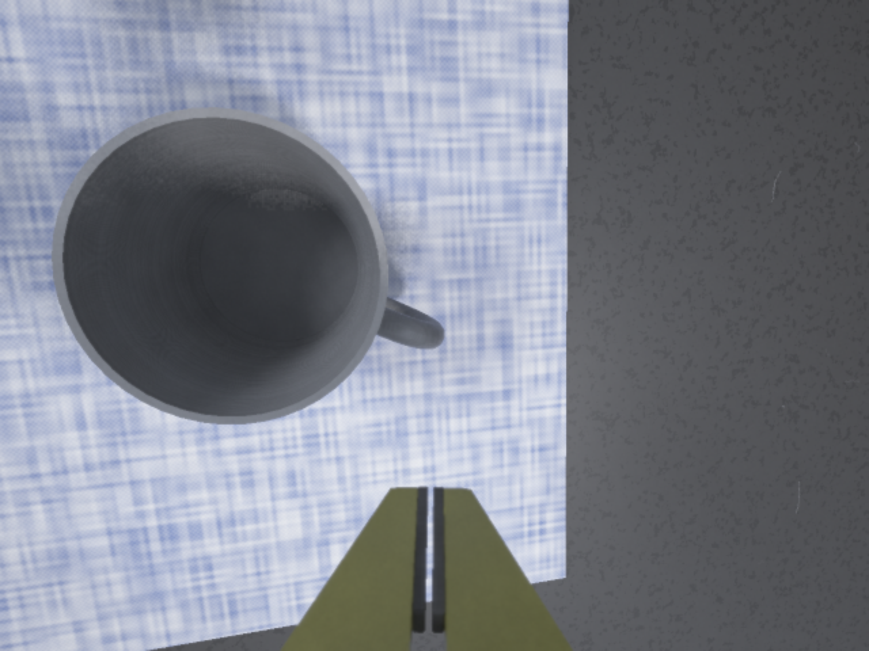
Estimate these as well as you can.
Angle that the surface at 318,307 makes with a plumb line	90 deg
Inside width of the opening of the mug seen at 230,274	8 centimeters
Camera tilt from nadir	13 deg
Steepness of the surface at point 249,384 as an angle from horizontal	86 deg
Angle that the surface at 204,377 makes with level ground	87 deg
